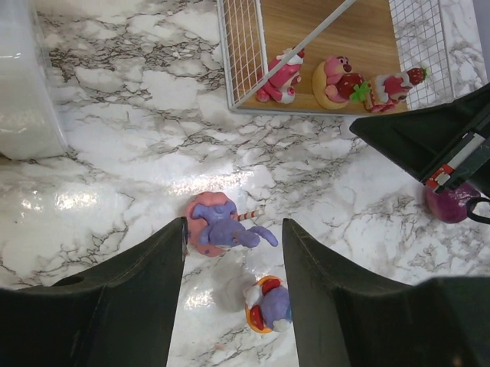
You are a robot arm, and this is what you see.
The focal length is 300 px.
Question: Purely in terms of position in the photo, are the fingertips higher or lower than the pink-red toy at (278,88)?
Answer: lower

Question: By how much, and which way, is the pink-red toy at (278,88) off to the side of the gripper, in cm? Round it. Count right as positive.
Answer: 4

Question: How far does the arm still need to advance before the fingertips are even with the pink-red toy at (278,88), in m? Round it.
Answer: 0.21

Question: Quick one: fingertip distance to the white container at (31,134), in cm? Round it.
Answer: 15

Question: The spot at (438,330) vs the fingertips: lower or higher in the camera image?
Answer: lower

